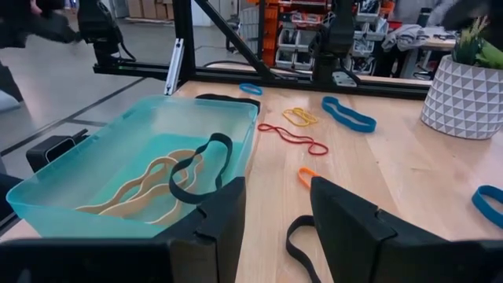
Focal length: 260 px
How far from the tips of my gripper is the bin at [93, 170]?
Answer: Approximately 11.3 in
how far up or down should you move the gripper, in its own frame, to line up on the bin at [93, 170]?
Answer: 3.3 in down
